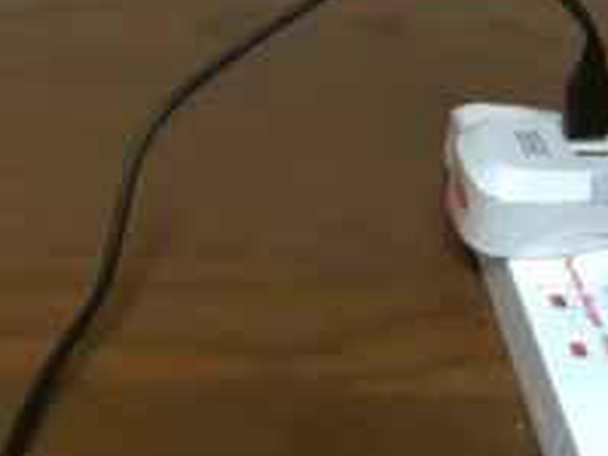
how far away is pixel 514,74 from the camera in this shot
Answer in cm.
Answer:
51.9 cm.
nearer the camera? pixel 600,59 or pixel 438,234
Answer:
Pixel 600,59.
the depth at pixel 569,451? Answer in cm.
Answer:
29.9 cm.
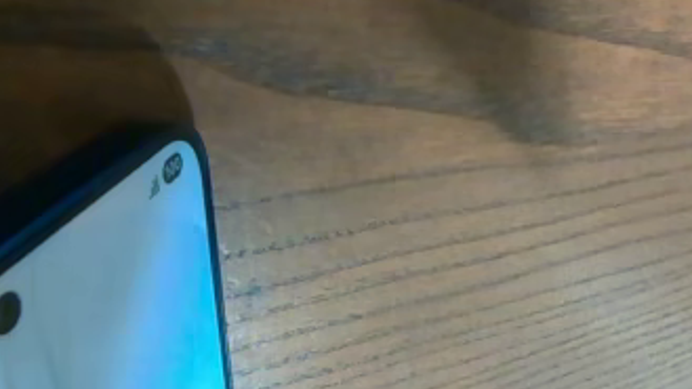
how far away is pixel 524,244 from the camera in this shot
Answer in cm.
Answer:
13.2 cm.
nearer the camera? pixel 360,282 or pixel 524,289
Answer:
Pixel 360,282.
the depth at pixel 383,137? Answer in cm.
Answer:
10.6 cm.
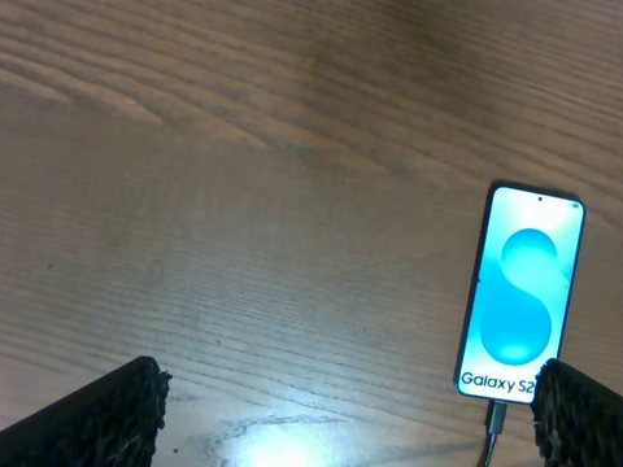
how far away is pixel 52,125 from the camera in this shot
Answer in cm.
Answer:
29.7 cm.
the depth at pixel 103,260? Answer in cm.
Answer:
29.9 cm.
